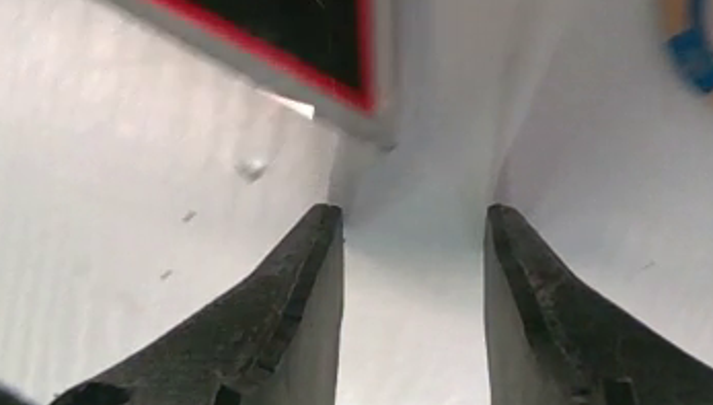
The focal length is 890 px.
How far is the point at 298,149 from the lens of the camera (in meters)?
0.150

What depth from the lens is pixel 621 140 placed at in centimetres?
14.1

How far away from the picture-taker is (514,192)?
5.82 inches

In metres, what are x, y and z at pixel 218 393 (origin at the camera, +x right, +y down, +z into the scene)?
(-0.011, 0.016, 0.076)

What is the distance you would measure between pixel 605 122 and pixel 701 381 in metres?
0.068

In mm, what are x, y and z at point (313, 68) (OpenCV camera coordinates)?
(-6, -20, 135)

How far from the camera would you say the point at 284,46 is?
134 millimetres

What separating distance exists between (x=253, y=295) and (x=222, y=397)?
0.095ft

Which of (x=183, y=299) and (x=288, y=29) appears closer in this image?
(x=288, y=29)

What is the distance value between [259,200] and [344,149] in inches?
0.72

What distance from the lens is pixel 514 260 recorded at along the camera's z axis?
0.373ft

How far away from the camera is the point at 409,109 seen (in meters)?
0.144

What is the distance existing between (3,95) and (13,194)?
0.019 meters

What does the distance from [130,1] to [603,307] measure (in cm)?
8.3

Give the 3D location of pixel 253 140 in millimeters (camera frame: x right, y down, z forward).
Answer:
(-17, -11, 151)

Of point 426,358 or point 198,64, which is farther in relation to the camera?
point 426,358

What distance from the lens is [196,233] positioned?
16.1 centimetres

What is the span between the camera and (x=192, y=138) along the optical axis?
152mm

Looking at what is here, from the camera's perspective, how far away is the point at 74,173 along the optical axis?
0.521 ft

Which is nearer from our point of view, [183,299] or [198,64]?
[198,64]

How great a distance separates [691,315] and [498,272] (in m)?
0.052
